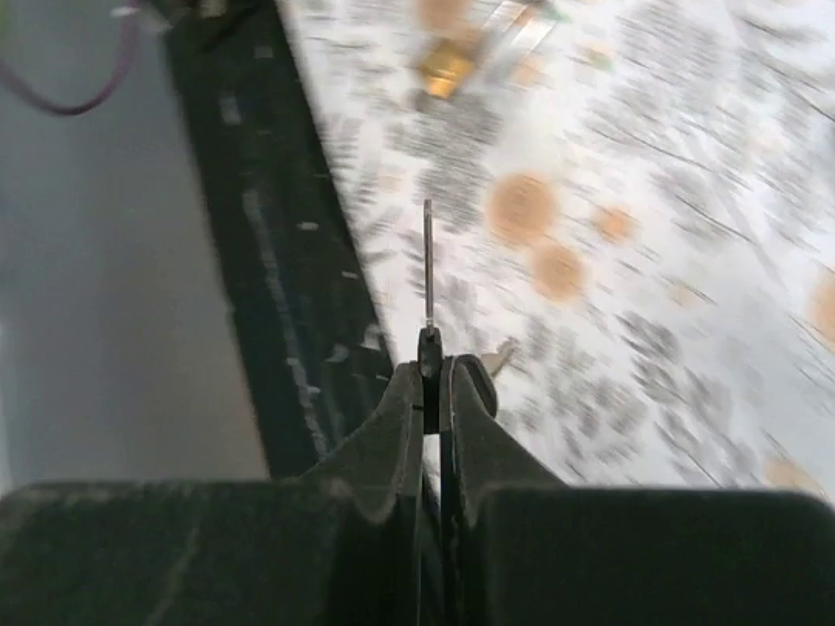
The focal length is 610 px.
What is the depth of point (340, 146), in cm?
40.8
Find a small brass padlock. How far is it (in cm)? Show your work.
Position in the image: (449, 64)
Endpoints: (423, 86), (550, 9)
Apparent size = sqrt((550 - 423)^2 + (86 - 9)^2) = 149 px
Real size ≈ 8.3 cm
Depth = focal length * real size / apparent size = 610 * 8.3 / 149 = 34.0 cm
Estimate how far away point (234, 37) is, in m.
0.479
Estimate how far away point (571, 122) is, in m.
0.322
